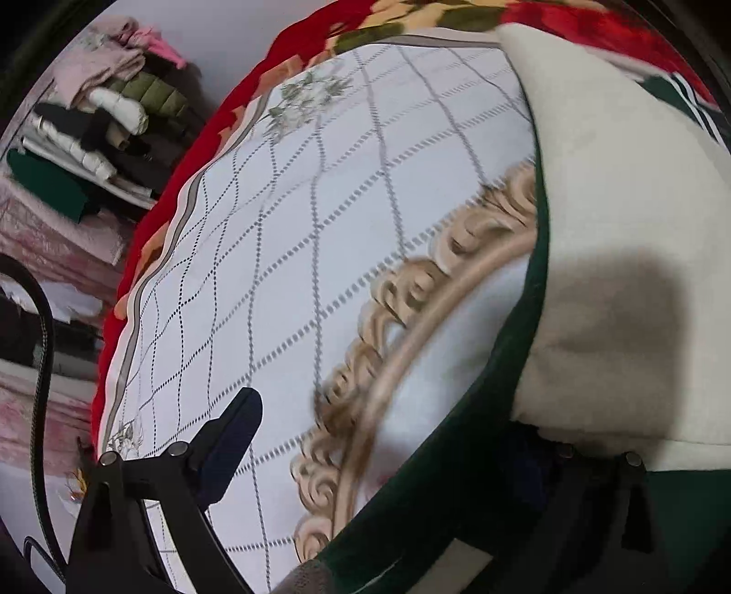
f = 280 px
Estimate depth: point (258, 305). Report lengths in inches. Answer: 8.9
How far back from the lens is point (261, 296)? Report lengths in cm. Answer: 22.9
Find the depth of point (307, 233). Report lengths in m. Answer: 0.228
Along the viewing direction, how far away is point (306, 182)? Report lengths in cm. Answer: 25.4
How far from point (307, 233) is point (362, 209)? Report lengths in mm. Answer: 53
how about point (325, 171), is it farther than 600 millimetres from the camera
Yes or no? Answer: no
